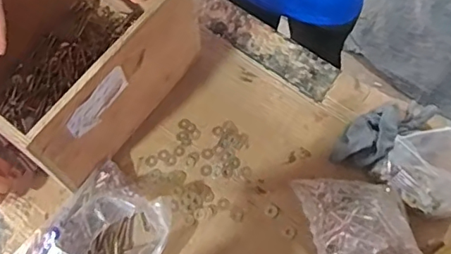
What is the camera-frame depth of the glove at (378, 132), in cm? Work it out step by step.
Opposite edges: (330, 159), (437, 109)
Actual size across the line of sight ~ 18.9 cm
Apparent size = sqrt((437 - 330)**2 + (159 - 109)**2) = 118 px
Focal length ~ 520 px
Distance = focal length * actual size / apparent size = 520 * 18.9 / 118 = 83.3 cm
